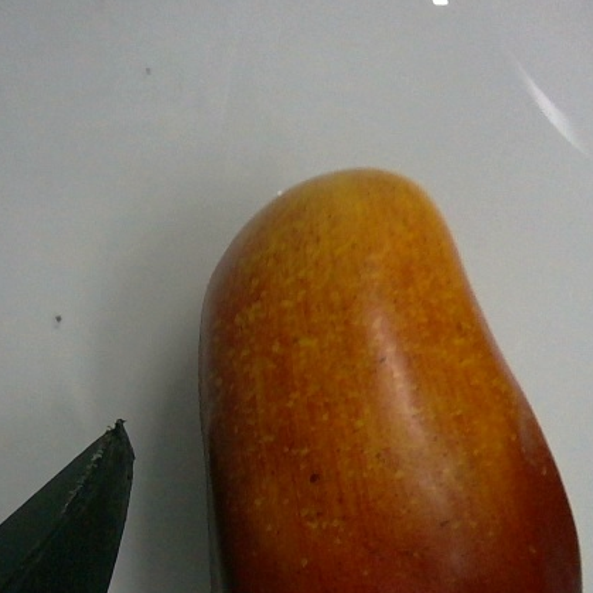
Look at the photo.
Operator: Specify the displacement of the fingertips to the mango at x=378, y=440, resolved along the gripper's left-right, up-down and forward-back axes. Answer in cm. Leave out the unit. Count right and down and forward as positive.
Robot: [+0.0, -1.8, -1.6]
